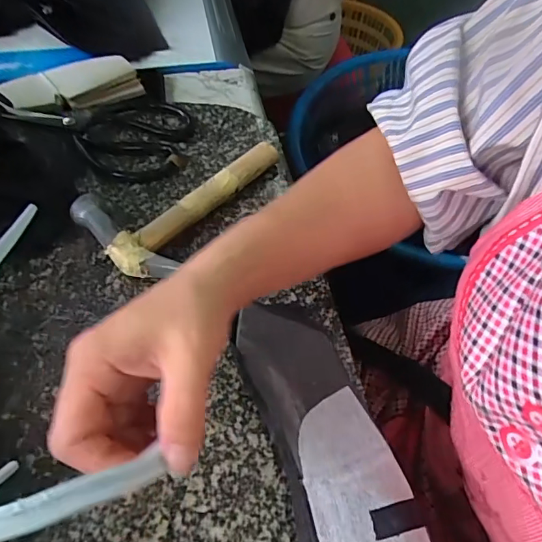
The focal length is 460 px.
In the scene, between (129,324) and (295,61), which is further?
(295,61)

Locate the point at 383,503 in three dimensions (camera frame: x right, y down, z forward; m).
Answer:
(0.061, 0.127, 0.258)

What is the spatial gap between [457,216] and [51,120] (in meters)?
0.390

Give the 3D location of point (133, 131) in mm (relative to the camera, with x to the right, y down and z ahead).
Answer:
(-139, -141, 466)

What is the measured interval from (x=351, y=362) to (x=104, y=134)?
1.068ft

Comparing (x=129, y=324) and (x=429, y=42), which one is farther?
(x=429, y=42)

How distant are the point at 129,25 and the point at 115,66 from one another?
12.8 cm

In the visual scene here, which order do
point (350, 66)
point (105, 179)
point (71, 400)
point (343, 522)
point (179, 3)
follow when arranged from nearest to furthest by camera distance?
point (71, 400), point (343, 522), point (105, 179), point (179, 3), point (350, 66)

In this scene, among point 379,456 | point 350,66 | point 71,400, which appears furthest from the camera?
point 350,66

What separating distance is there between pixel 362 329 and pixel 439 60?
32.7 centimetres

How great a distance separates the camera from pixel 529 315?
172mm

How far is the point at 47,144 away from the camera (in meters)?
0.433

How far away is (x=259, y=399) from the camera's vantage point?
1.002 feet

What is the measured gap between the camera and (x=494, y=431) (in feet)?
0.683

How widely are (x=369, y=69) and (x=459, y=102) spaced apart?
0.729 meters

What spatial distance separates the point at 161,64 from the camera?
0.569 meters

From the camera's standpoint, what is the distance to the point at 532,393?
0.173 meters

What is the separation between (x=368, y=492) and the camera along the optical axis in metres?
0.261

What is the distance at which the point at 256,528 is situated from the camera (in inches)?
10.67

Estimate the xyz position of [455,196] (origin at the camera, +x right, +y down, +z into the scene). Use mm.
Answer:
(108, -44, 274)

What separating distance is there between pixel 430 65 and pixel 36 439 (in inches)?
13.05

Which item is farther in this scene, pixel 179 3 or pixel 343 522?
pixel 179 3

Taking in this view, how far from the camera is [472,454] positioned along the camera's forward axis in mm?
272
